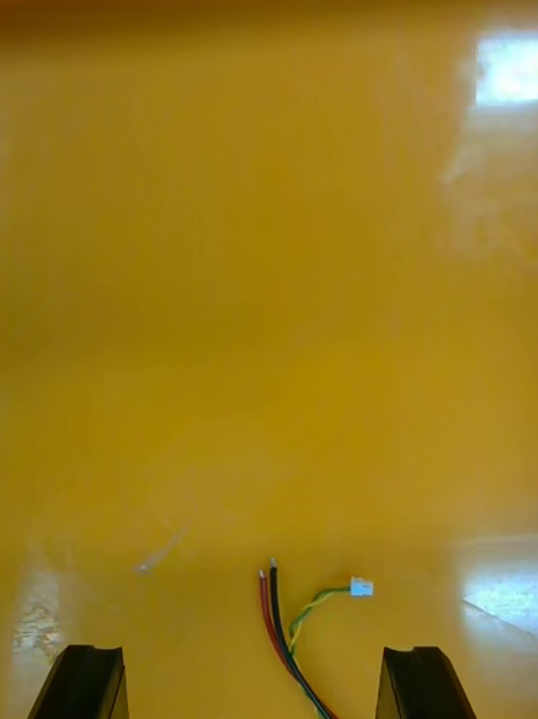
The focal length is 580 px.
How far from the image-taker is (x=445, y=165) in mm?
131

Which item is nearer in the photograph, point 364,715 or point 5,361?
point 5,361

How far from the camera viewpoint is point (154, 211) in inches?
5.23

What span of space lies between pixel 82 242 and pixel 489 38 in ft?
0.33

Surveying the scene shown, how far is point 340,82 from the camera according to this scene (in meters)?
0.13

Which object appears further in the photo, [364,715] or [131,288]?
[364,715]

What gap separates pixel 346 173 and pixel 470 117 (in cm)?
2.9

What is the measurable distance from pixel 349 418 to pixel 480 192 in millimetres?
61

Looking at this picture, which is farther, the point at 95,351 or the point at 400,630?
the point at 400,630

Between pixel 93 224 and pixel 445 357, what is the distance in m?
0.09

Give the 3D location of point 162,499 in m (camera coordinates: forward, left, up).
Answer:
(0.151, 0.028, -0.037)

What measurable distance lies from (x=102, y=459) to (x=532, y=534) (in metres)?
0.12

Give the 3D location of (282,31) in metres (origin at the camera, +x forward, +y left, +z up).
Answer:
(0.124, -0.003, 0.069)

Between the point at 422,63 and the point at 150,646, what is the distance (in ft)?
0.54

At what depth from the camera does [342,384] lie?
0.14 meters

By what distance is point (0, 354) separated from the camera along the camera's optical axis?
0.462 feet

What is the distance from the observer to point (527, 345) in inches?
5.55

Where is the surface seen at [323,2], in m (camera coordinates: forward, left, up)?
(0.122, -0.011, 0.074)

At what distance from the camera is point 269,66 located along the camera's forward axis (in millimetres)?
125

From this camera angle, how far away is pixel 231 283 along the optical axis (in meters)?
0.14

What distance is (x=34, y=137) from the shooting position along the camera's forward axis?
129 mm
